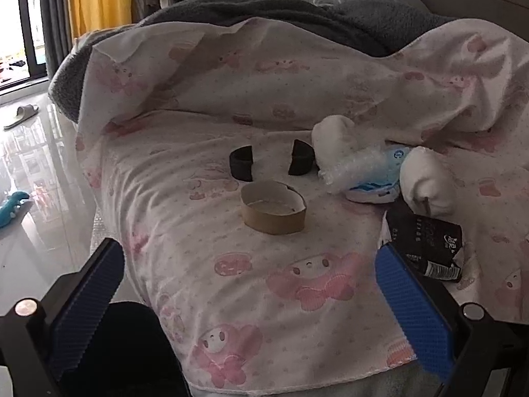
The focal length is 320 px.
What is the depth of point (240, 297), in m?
0.207
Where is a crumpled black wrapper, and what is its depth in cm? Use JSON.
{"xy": [430, 243], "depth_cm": 20.6}
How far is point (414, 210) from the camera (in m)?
0.243
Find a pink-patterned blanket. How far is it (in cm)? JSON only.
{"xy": [302, 291], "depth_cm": 20.4}
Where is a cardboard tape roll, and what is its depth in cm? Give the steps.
Location: (274, 209)
Endpoints: (241, 207), (306, 207)
Size in pixels = 306 - 241 = 65 px
Physical size ≈ 5.2 cm
Depth = focal length · physical size / size in pixels = 320 · 5.2 / 65 = 25.6 cm
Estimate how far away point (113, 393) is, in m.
0.425
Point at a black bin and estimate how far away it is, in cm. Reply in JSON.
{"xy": [137, 379], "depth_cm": 45.0}
